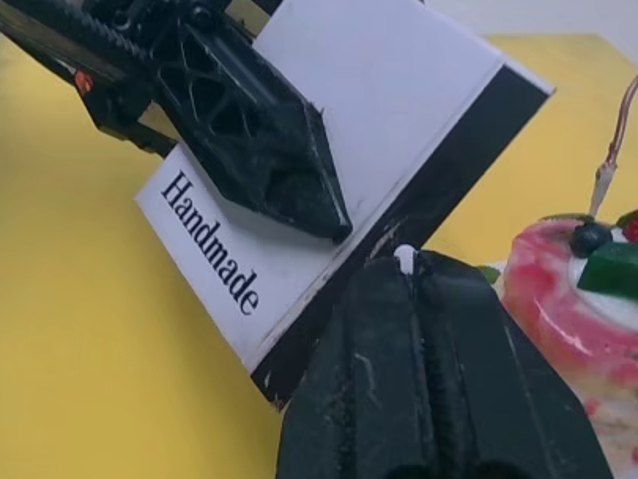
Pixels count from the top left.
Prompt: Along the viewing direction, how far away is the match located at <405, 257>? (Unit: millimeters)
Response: 99

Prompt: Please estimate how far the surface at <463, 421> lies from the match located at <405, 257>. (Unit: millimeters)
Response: 40

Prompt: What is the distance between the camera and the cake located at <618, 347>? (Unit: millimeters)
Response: 191

